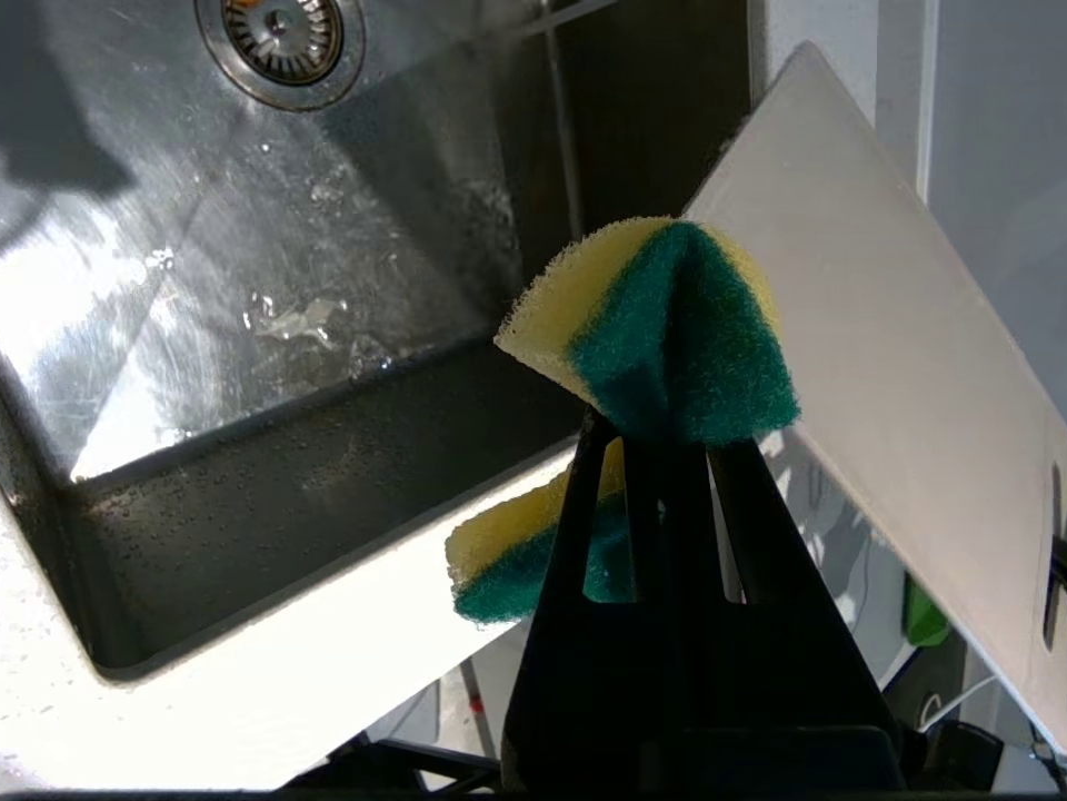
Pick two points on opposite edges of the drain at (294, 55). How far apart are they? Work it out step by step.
Physical size ≈ 10.3 cm
Opposite edges: (212, 55), (362, 55)
Size in the image = 362 - 212 = 150 px
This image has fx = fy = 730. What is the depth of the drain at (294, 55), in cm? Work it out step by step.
Depth = focal length × physical size / size in the image = 730 × 10.3 / 150 = 50.1 cm
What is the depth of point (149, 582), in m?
0.387
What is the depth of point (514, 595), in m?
0.127
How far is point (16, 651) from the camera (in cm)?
28.3
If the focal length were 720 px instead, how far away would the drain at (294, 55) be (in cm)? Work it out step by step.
Depth = focal length × physical size / size in the image = 720 × 10.3 / 150 = 49.4 cm
